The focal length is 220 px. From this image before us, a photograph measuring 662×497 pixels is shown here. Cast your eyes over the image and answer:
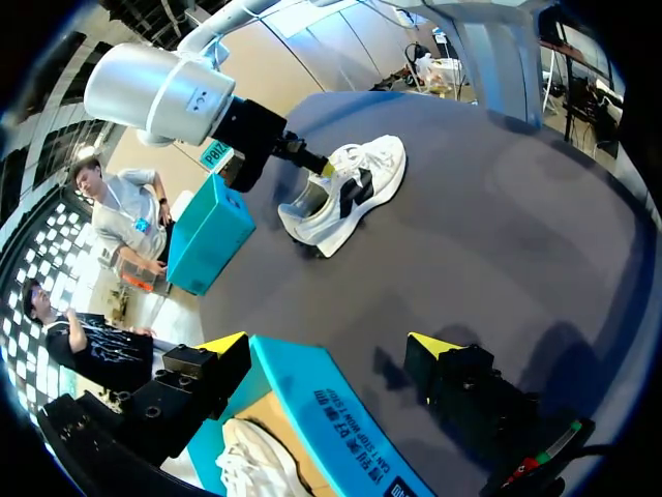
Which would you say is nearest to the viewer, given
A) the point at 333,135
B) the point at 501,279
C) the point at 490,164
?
the point at 501,279

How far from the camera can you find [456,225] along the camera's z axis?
299mm

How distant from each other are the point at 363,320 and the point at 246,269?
14.00 inches

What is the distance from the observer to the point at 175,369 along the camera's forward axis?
6.1cm

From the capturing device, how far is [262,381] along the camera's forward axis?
0.973 feet

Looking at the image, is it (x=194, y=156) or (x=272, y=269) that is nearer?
(x=272, y=269)

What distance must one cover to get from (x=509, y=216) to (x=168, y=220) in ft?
5.294

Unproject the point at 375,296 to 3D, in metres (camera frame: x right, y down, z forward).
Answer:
(0.072, 0.066, 0.326)

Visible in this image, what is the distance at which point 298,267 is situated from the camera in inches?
17.47

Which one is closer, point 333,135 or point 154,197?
point 333,135

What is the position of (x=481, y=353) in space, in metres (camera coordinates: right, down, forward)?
(0.061, 0.040, 0.065)

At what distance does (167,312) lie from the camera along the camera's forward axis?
9.501 ft

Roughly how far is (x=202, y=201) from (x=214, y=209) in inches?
14.98

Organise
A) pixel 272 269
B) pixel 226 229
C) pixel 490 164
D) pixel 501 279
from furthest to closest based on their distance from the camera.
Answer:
1. pixel 226 229
2. pixel 272 269
3. pixel 490 164
4. pixel 501 279

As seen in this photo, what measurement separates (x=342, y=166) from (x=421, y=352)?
12.59 inches

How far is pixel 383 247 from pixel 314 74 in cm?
235.3

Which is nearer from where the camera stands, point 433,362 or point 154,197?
point 433,362

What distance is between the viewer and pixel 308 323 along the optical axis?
0.370m

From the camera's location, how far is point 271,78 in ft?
5.387

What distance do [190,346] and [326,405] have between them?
2.599m

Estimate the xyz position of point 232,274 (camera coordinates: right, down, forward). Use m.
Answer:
(-0.274, 0.060, 0.575)

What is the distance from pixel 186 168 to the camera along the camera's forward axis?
2.042 metres

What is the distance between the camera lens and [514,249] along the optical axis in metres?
0.230
